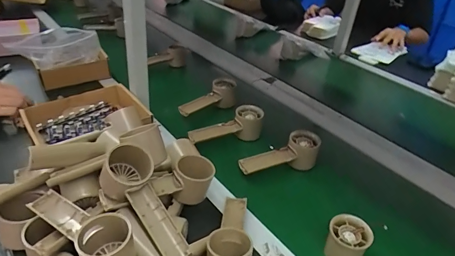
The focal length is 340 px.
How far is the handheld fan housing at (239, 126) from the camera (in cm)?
68.8
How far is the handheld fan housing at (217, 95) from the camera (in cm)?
77.7
